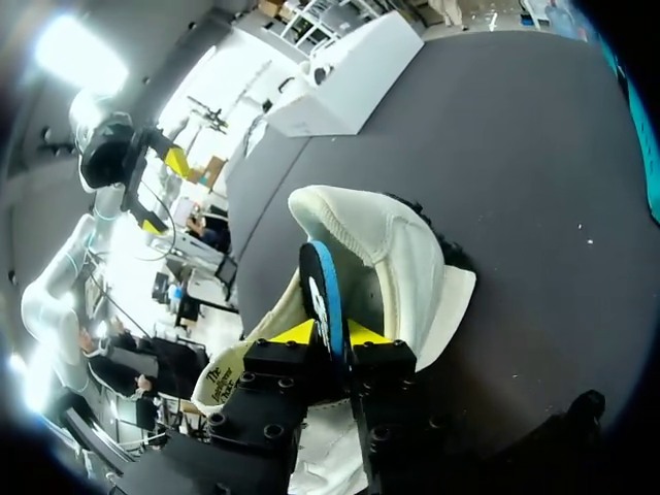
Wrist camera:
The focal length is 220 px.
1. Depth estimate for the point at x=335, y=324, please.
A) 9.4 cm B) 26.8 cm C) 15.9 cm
A) 9.4 cm
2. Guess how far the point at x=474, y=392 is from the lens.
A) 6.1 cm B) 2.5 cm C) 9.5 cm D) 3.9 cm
C) 9.5 cm
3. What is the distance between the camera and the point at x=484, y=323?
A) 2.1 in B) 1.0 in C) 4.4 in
C) 4.4 in
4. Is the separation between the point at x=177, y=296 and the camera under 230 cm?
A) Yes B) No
A) Yes
